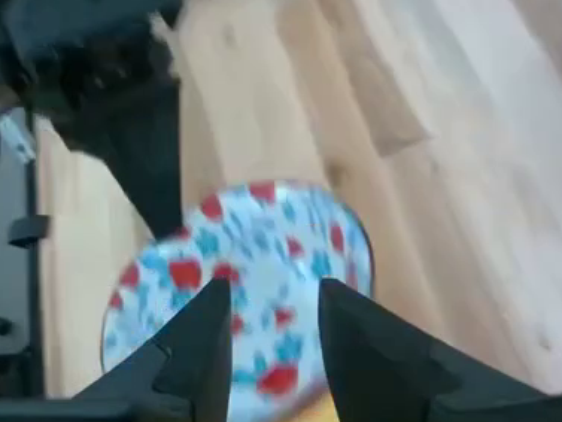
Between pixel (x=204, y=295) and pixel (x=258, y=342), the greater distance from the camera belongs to pixel (x=258, y=342).
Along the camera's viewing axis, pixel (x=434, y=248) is 35.1 cm out.
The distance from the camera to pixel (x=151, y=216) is 22.5 cm.
